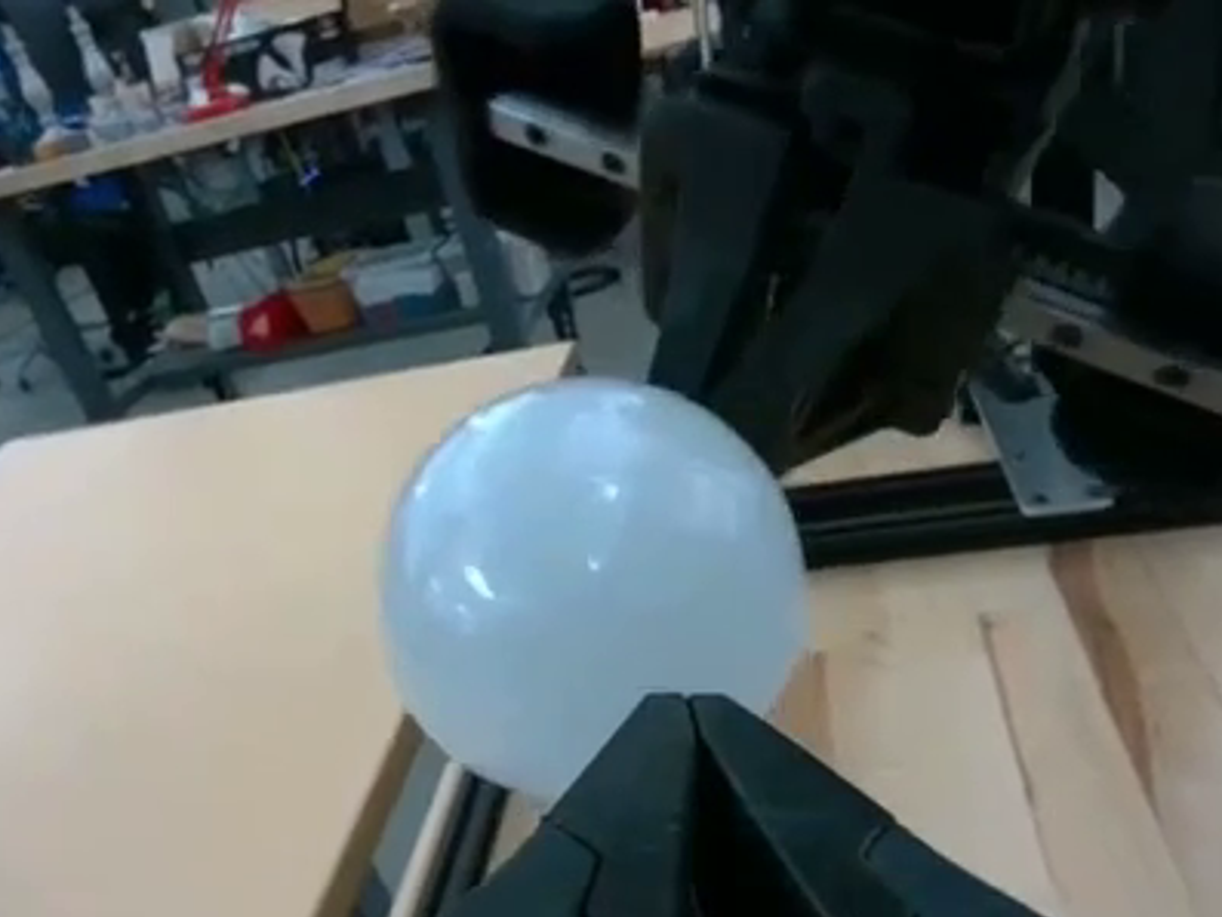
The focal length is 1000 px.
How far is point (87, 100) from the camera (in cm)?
234.5
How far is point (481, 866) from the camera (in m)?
0.46
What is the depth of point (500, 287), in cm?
225.4
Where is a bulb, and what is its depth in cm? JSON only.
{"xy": [592, 555], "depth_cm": 13.7}
